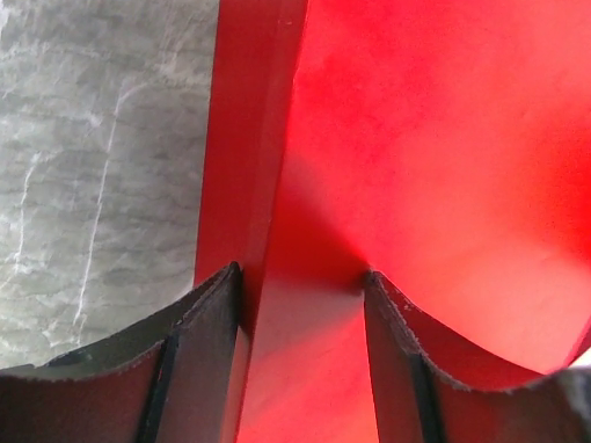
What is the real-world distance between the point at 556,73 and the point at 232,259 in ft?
0.405

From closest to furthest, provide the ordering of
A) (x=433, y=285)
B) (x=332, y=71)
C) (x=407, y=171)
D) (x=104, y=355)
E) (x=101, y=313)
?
1. (x=104, y=355)
2. (x=332, y=71)
3. (x=407, y=171)
4. (x=433, y=285)
5. (x=101, y=313)

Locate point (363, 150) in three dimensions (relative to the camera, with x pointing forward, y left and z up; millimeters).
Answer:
(123, -19, 19)

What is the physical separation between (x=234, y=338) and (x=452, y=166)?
8.7 cm

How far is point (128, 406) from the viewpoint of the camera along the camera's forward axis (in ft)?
0.215

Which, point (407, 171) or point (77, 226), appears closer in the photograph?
point (407, 171)

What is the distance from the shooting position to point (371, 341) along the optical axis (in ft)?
0.422

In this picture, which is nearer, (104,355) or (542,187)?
(104,355)

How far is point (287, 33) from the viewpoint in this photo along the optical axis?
0.353ft

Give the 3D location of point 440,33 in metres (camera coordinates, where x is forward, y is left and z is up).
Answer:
(0.117, -0.038, 0.049)

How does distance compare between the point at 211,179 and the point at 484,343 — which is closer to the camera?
the point at 211,179

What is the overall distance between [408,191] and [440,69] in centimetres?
3.7

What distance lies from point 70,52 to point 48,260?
74 mm

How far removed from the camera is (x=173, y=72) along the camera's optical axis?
15.7 centimetres

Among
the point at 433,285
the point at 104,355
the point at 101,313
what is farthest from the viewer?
the point at 101,313

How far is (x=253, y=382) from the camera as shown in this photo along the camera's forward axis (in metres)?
0.149

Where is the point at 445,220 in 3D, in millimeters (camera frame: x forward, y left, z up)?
(152, -51, 0)

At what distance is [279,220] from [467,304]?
3.97 inches

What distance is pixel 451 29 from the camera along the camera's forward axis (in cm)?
11.7

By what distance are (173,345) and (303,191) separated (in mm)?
53

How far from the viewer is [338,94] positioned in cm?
11.3

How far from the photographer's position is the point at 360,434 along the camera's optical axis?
0.632ft

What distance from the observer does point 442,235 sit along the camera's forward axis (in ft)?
0.509
